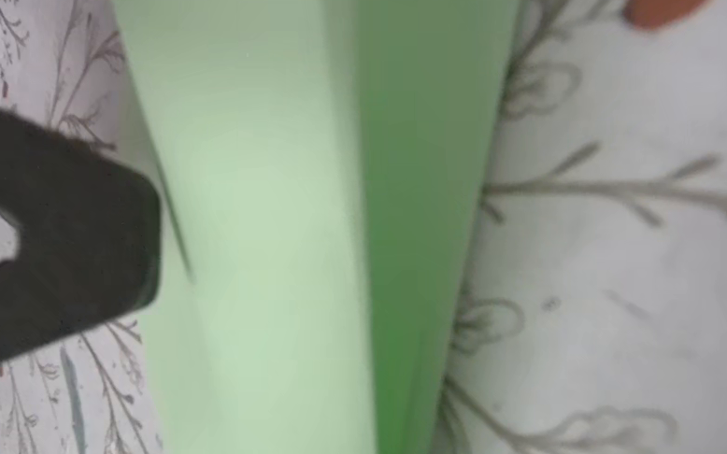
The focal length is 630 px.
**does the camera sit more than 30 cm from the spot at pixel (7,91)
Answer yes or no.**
No

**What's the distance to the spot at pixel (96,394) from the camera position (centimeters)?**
14.2 cm

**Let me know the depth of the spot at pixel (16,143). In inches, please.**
2.6 in

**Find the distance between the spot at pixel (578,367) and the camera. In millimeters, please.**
68 mm

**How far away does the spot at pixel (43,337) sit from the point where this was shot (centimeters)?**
6.7 cm

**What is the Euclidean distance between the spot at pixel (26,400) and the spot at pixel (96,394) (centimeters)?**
5.0 cm

